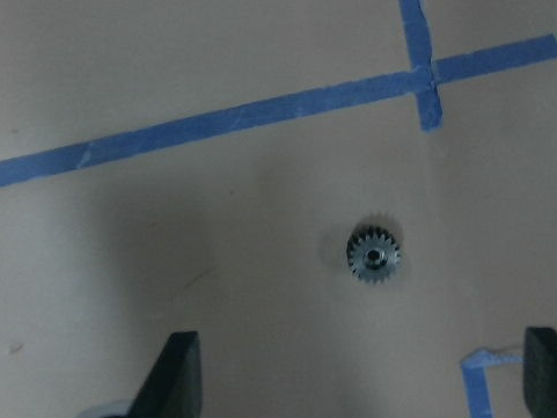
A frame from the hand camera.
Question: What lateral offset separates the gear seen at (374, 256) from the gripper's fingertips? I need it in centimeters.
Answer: Right by 1.1 centimeters

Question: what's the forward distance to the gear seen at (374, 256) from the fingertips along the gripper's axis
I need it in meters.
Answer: 0.064 meters

